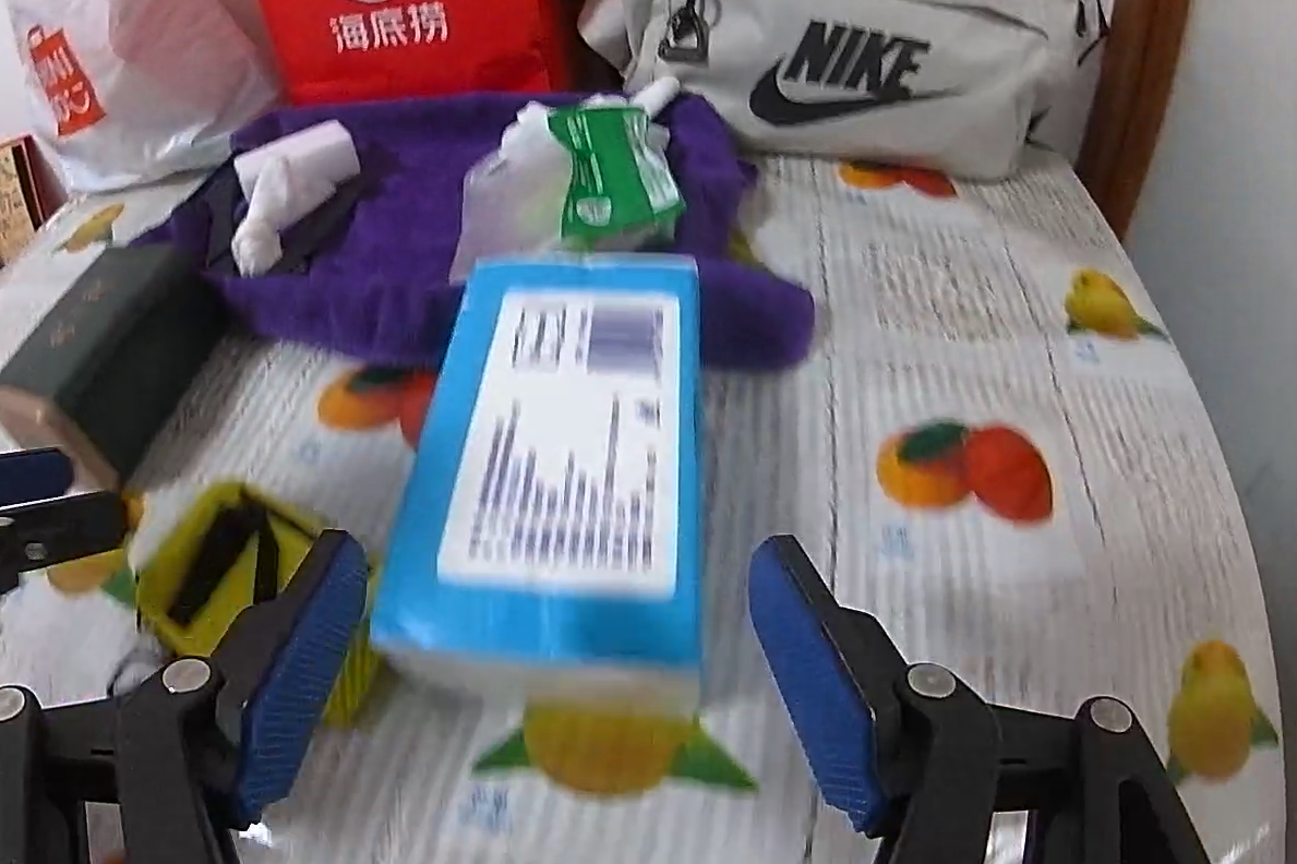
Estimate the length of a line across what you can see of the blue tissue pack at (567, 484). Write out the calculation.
Actual size ≈ 8.6 cm
Edge pixels: (408, 484), (699, 484)
Size in pixels = 699 − 408 = 291 px
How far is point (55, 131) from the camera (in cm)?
45.3
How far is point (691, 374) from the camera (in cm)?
21.6
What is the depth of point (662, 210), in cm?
28.2
